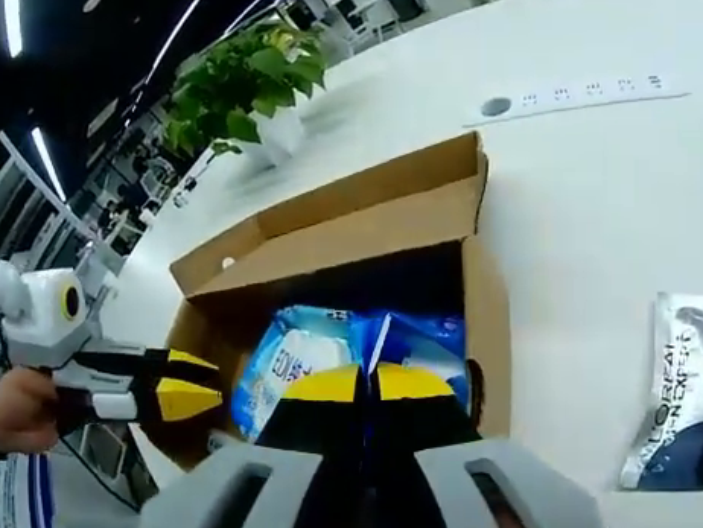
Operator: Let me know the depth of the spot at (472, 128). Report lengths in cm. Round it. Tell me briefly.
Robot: Roughly 33 cm.
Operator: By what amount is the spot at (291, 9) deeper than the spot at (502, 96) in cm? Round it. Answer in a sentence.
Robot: It's 397 cm deeper.
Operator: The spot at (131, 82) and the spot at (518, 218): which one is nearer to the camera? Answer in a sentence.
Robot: The spot at (518, 218) is closer to the camera.
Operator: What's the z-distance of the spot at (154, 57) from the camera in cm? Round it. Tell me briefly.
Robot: Looks like 412 cm.
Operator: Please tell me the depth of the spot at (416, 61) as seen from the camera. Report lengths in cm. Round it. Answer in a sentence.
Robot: The depth is 57 cm.
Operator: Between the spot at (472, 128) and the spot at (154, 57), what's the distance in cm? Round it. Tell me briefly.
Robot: 641 cm or so.
